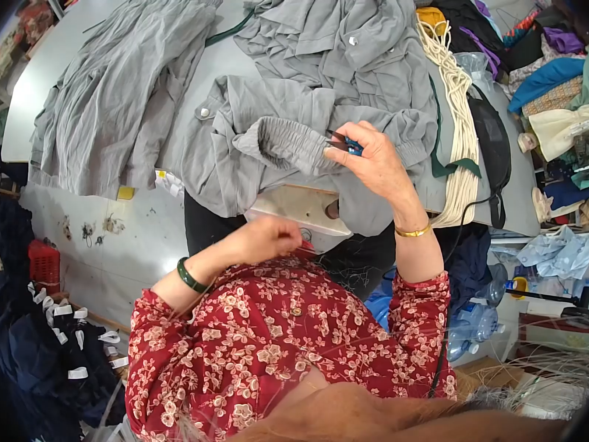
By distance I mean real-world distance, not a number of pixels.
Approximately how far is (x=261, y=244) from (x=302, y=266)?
19.3 centimetres

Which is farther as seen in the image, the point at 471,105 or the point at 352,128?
the point at 471,105

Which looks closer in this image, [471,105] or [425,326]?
[425,326]

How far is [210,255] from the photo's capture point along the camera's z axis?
0.304m

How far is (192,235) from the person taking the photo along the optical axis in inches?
18.46

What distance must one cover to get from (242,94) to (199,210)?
10.10 inches

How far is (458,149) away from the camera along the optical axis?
0.429 metres

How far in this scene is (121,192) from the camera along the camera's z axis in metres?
0.977

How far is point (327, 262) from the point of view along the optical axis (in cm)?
52.4

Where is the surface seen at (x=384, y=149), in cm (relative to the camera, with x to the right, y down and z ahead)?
(10.4, -8.2, 23.7)

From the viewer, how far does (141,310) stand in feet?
0.860

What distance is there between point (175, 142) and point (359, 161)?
300 mm

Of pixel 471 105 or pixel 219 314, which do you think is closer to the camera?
pixel 219 314

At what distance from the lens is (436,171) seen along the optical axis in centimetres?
40.6

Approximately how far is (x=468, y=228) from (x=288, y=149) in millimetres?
949

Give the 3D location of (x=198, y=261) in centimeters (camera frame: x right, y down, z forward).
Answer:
(-13.6, 5.8, 30.0)

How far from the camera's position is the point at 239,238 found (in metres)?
0.309

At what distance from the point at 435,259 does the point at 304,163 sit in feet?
0.760

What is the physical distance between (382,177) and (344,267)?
12.92 inches

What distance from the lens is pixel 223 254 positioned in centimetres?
30.1

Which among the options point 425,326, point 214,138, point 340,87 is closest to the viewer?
point 425,326

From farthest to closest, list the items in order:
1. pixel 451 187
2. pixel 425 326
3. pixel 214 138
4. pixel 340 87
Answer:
1. pixel 451 187
2. pixel 340 87
3. pixel 214 138
4. pixel 425 326

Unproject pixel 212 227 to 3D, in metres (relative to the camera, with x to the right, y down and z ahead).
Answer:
(-0.178, 0.015, 0.473)
